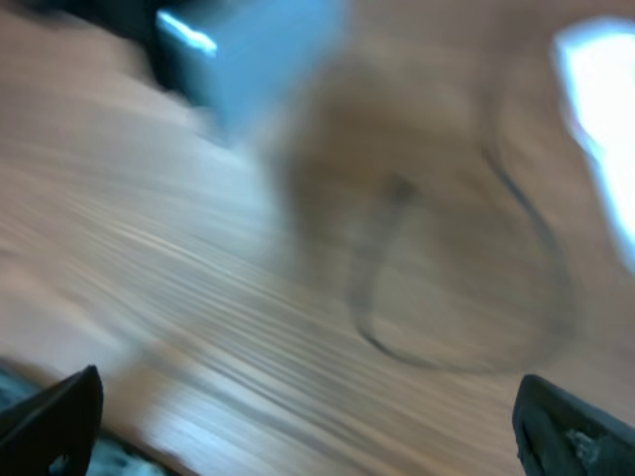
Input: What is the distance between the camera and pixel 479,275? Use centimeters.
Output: 38.8 cm
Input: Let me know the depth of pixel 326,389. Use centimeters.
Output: 41.1 cm
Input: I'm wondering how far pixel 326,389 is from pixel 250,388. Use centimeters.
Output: 8.0 cm
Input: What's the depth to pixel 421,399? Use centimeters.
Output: 38.3 cm
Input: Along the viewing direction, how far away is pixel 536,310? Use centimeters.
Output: 36.9 cm
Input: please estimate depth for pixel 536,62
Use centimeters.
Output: 40.8 cm
